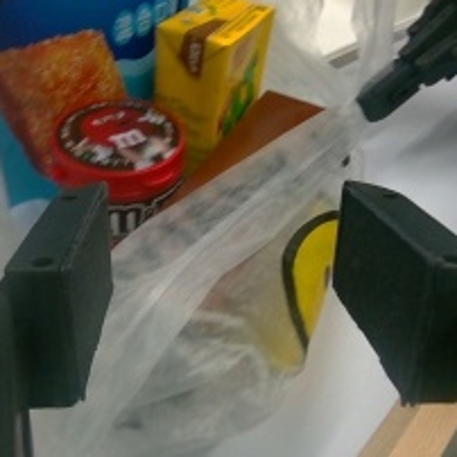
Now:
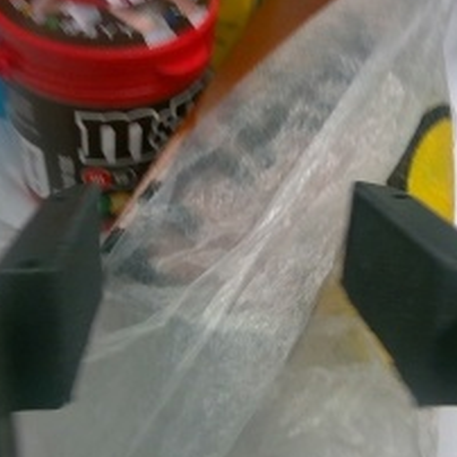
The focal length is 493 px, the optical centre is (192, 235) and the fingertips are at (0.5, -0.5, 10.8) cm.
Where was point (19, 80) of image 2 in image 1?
[64, 185]
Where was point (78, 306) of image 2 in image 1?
[90, 305]
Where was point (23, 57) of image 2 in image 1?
[68, 174]
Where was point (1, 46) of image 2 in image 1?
[57, 167]
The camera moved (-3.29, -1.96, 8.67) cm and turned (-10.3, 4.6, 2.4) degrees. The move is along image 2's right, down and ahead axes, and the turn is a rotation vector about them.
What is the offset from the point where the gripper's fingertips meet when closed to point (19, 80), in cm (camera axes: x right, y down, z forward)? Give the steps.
In image 1: (64, 185)
Lens distortion: small
Without the rotation = (64, 185) rotated by (10.3, -4.6, -2.4) degrees = (11, 97)
Shift in y = 97 - 80 = 17 px
Pixels from centre = 97 - 235 = -138 px
Depth = (focal length · move down - pixels from centre · move ahead) / shift = (493 · (-1.96) - (-138) · 8.67) / 17 = (-966.28 - (-1196.46)) / 17 = 230.18 / 17 = 13.5 cm
Right of the camera = (x - centre x) · depth / focal length = (19 - 192) · 13.5 / 493 = -4.7 cm
Down from the camera = (y - centre y) · depth / focal length = (80 - 235) · 13.5 / 493 = -4.2 cm
From the fingertips = (right, down, depth) - fingertips = (-4.7, -4.2, 13.5) - (0.5, -0.5, 10.8) = (-5.2, -3.7, 2.7) cm
If I closed now, would that point be between the fingertips? no
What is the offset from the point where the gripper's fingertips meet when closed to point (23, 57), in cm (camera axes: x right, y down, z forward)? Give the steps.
In image 1: (68, 174)
Lens distortion: small
Without the rotation = (68, 174) rotated by (10.3, -4.6, -2.4) degrees = (14, 85)
Shift in y = 85 - 57 = 28 px
Pixels from centre = 85 - 235 = -150 px
Depth = (focal length · move down - pixels from centre · move ahead) / shift = (493 · (-1.96) - (-150) · 8.67) / 28 = (-966.28 - (-1300.5)) / 28 = 334.22 / 28 = 11.9 cm
Right of the camera = (x - centre x) · depth / focal length = (23 - 192) · 11.9 / 493 = -4.1 cm
Down from the camera = (y - centre y) · depth / focal length = (57 - 235) · 11.9 / 493 = -4.3 cm
From the fingertips = (right, down, depth) - fingertips = (-4.1, -4.3, 11.9) - (0.5, -0.5, 10.8) = (-4.6, -3.8, 1.1) cm
If I closed now, would that point be between the fingertips? no
